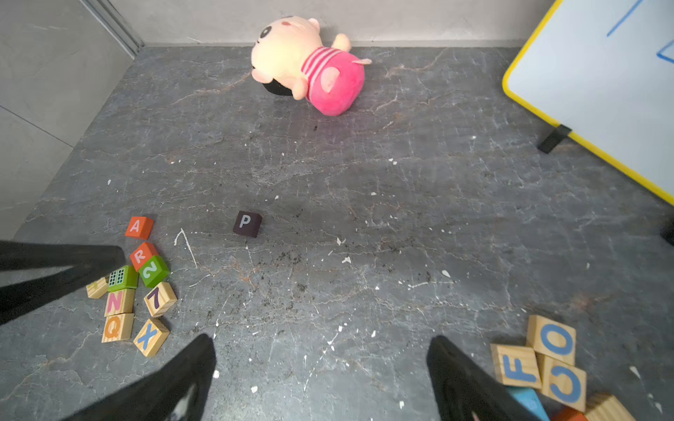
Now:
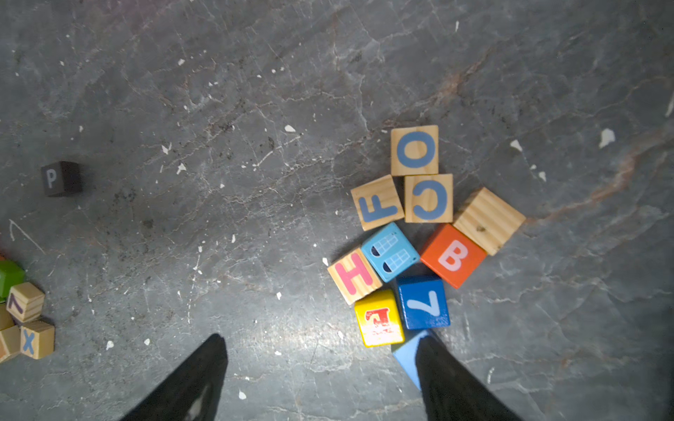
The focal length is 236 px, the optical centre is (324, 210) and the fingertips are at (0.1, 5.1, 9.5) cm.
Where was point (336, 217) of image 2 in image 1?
[471, 358]
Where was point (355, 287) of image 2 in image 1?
out of view
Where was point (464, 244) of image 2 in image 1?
out of view
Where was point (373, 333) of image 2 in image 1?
out of view
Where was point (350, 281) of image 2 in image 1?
out of view
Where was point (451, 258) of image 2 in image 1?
out of view
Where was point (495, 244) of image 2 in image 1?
out of view
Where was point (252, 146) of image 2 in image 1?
[412, 271]
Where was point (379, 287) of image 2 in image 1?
out of view
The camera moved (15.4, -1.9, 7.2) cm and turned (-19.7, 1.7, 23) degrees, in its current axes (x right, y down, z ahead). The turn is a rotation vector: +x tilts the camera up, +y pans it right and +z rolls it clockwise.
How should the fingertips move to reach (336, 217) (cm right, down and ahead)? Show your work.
Match in image 1: (471, 358)
Lens distortion: small
Without the rotation = (471, 358) rotated by (19.7, -1.7, -23) degrees = (474, 205)
Parallax in x = 474 - 336 = 138 px
Pixels from centre = 474 - 324 = 150 px
Depth = (focal length × move right - pixels from centre × move ahead) / parallax = (236 × 15.4 - 150 × 7.2) / 138 = (3634.4 - 1080) / 138 = 2554.4 / 138 = 18.5 cm
Right of the camera = (x - centre x) × depth / focal length = (336 - 324) × 18.5 / 236 = 0.9 cm
Down from the camera = (y - centre y) × depth / focal length = (217 - 210) × 18.5 / 236 = 0.5 cm
From the fingertips = (right, down, depth) - fingertips = (0.9, 0.5, 18.5) - (0.1, 5.1, 9.5) = (0.8, -4.6, 9.0) cm
Would the fingertips close on that exact spot? no
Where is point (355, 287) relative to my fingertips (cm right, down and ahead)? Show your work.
Match in image 1: out of view, so can't triangulate
Estimated depth ≈ 17.2 cm
Right of the camera ≈ 2.3 cm
Down from the camera ≈ 5.2 cm
From the fingertips = (right, down, depth) - fingertips = (2.3, 5.2, 17.2) - (0.1, 5.1, 9.5) = (2.2, 0.1, 7.7) cm
Would the fingertips close on that exact spot? no
